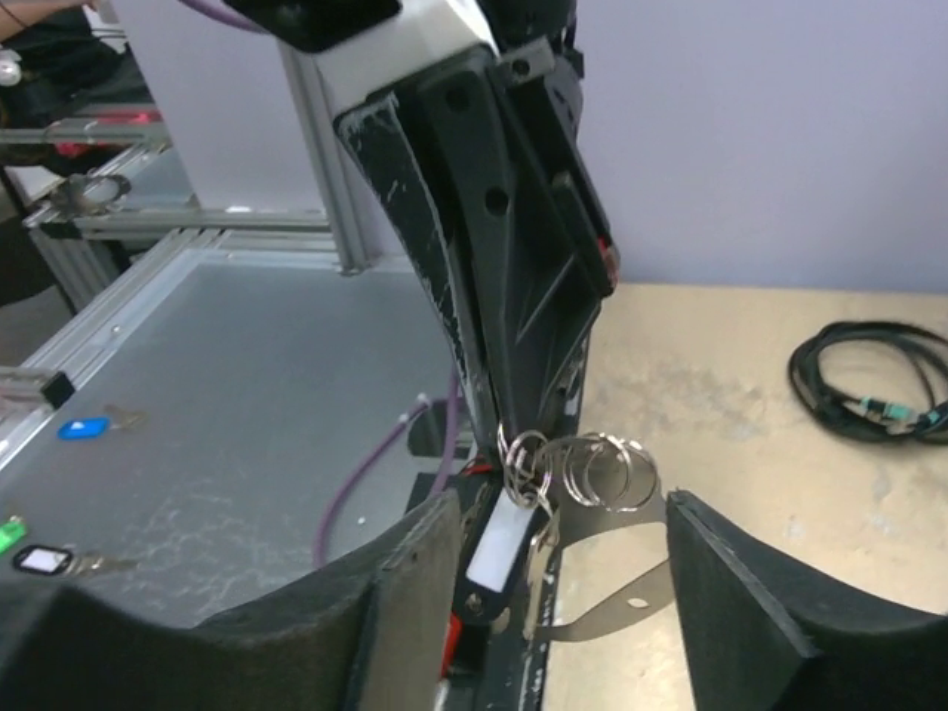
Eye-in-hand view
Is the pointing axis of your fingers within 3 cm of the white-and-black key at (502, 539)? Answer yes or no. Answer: no
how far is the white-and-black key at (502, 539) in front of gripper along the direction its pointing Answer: 1.4 cm
